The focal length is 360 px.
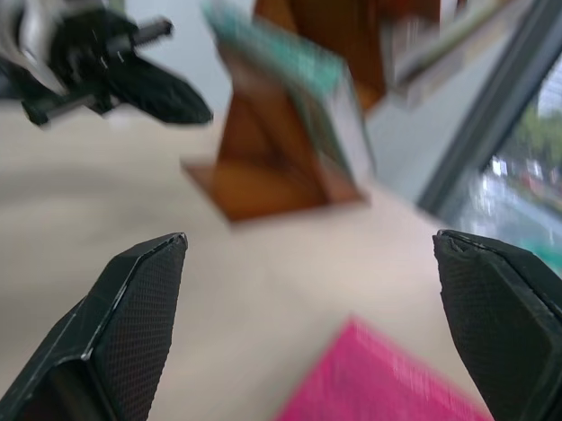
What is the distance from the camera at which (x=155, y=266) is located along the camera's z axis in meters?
0.078

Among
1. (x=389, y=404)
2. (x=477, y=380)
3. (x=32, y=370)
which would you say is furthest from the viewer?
(x=389, y=404)

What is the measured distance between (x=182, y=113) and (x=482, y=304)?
0.211m

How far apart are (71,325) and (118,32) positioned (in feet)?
0.816

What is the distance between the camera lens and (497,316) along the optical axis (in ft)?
0.233

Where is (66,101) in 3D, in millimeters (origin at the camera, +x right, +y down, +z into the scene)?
(-149, -76, 241)

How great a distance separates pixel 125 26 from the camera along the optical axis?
0.250 metres

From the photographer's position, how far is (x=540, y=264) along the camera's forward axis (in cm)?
7.3

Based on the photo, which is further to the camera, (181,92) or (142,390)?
(181,92)

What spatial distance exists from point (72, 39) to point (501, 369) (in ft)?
0.935

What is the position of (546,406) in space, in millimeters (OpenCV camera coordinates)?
(46, 34, 62)

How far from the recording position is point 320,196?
0.515 m

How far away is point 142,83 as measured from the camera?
23.9cm

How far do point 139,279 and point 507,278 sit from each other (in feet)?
0.239

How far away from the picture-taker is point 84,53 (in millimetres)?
239

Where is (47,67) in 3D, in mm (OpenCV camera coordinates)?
(-159, -97, 236)

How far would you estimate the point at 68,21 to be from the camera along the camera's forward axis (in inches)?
8.93

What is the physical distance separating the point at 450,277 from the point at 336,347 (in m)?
0.194

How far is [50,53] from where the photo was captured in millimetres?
232

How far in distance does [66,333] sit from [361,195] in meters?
0.579

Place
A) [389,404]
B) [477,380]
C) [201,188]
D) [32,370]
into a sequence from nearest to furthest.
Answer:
[32,370] → [477,380] → [389,404] → [201,188]

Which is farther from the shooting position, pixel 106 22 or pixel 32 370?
pixel 106 22

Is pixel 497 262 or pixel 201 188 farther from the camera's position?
pixel 201 188
